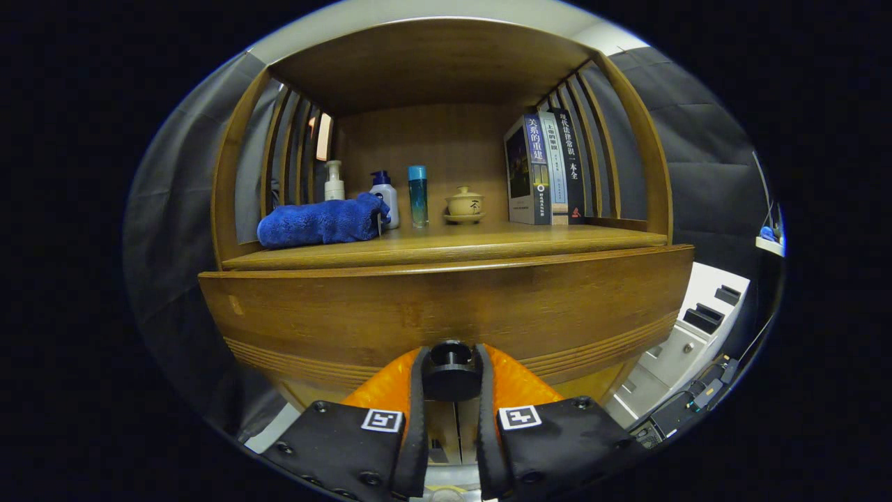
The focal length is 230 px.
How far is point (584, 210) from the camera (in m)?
0.36
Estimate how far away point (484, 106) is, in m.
0.45
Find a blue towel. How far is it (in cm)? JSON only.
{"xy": [329, 222], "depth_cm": 23.6}
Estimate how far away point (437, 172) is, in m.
0.49
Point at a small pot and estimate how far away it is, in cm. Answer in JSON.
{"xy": [465, 203], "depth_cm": 43.6}
